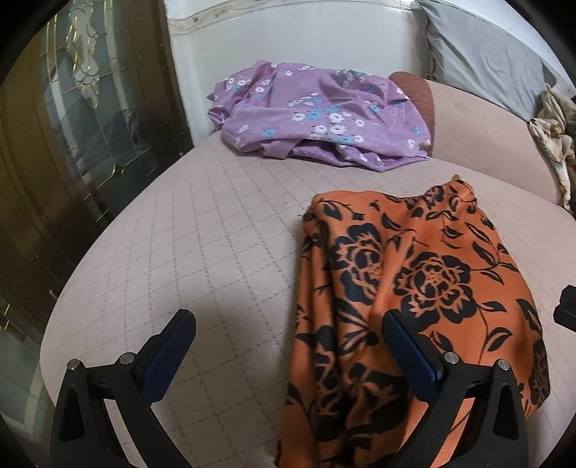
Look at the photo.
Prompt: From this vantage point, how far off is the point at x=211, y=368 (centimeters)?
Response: 14.4

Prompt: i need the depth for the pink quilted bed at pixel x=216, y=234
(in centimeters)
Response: 25.8

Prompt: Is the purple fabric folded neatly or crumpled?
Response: Crumpled

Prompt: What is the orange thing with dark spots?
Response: It is a piece of animal-print fabric, possibly a garment.

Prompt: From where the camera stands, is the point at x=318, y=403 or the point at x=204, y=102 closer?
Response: point at x=318, y=403

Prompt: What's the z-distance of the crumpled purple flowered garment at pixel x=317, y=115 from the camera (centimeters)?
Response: 33.7

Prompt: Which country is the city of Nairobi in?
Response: Kenya

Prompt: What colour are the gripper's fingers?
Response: The gripper's fingers are black.

